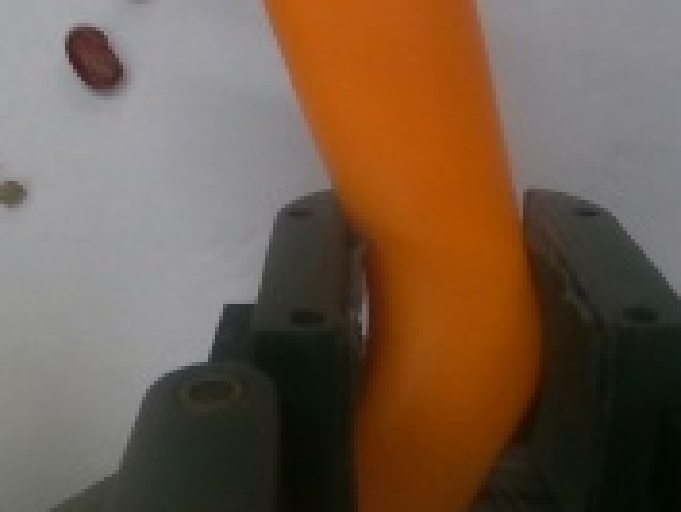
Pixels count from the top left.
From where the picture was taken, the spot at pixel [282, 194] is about 155 mm away.
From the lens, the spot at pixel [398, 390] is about 86 mm away.
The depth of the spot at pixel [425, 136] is 74 mm.
